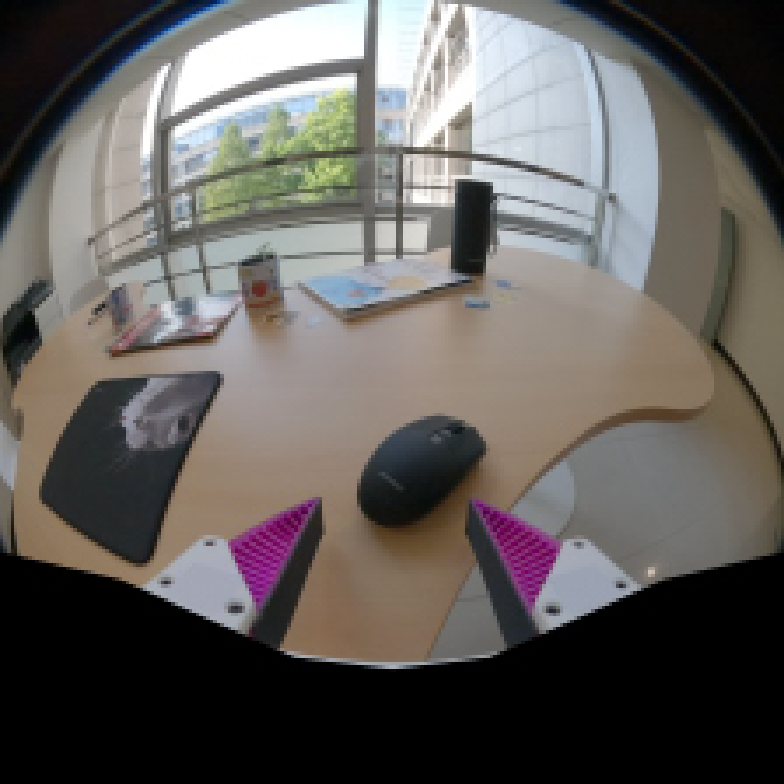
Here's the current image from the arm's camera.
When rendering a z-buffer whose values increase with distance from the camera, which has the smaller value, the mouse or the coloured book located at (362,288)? the mouse
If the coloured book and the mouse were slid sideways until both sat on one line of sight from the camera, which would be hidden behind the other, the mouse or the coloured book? the coloured book
